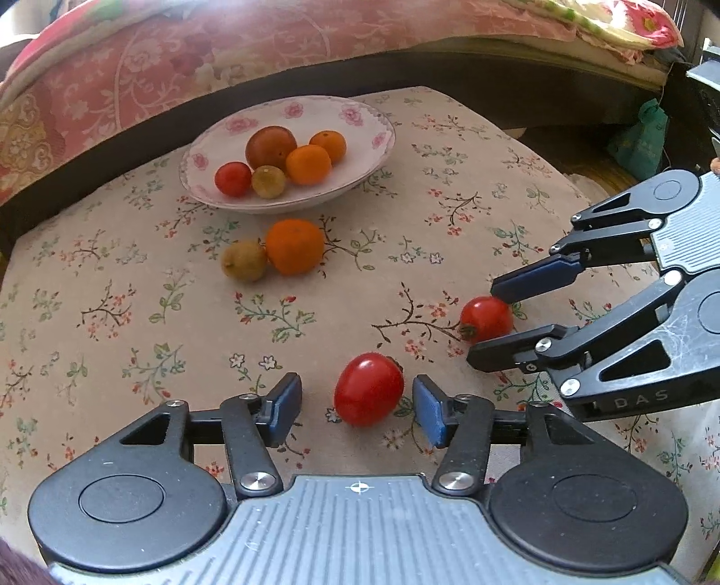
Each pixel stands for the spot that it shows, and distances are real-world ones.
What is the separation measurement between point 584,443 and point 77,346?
10.92 inches

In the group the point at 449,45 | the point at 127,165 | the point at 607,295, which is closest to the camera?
the point at 607,295

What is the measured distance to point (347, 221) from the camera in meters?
0.23

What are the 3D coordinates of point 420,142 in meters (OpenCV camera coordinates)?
(0.058, -0.156, 0.296)

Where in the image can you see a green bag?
[644,139]

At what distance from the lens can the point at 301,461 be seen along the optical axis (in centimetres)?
14.7

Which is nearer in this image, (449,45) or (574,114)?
(449,45)

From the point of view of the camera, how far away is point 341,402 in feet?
0.47

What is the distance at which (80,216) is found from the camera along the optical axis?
255 mm

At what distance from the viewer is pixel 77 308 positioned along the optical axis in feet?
0.63

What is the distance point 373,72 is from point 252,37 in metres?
0.16

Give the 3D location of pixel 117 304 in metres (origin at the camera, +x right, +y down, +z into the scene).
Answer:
(-0.172, 0.000, 0.195)

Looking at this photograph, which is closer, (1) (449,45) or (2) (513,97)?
(1) (449,45)

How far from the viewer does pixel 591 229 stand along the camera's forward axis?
151mm

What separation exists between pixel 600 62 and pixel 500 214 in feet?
2.31

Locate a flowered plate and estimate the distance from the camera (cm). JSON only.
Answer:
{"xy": [315, 103], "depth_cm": 29.3}

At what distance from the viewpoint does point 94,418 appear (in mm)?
148

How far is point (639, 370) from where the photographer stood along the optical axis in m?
0.08

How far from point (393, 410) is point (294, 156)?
0.618 feet

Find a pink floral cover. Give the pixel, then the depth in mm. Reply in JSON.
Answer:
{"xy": [180, 53], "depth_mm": 240}

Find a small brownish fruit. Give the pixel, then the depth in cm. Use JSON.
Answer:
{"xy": [243, 260], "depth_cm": 19.0}
